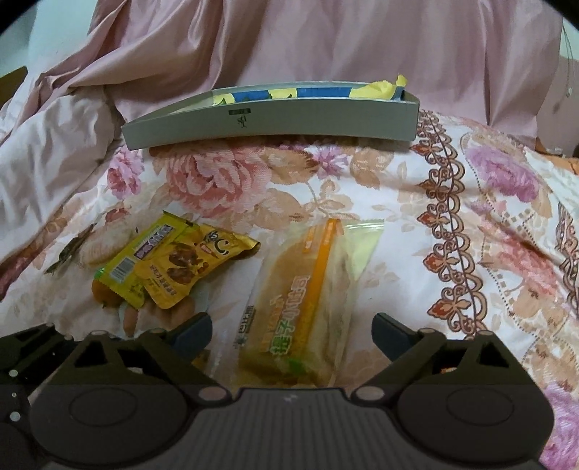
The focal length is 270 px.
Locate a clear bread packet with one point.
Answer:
[304, 297]

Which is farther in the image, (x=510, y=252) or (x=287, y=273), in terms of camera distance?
(x=510, y=252)

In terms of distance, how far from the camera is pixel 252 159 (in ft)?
0.91

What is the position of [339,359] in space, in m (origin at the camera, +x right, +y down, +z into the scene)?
(0.028, 0.065, 0.149)

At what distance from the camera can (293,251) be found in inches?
6.70

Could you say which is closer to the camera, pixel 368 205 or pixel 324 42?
pixel 368 205

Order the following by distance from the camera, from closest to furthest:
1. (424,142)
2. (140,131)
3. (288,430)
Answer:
(288,430), (424,142), (140,131)

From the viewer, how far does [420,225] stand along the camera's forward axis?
23.3cm

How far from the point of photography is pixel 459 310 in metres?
0.17

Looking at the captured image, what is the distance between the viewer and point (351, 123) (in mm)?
213

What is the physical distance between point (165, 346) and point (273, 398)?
1.66 inches

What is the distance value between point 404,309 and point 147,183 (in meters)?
0.35

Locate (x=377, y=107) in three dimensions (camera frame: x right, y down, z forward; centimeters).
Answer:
(7.2, -12.1, 19.6)

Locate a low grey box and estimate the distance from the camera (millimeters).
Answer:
(271, 123), 231 millimeters

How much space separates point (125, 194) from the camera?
1.082ft

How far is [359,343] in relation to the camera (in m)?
0.17

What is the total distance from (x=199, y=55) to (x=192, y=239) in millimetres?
402

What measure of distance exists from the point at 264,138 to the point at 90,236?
0.775 ft

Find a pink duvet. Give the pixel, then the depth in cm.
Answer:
(290, 47), 43.9 cm

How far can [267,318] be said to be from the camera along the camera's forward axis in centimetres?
13.7
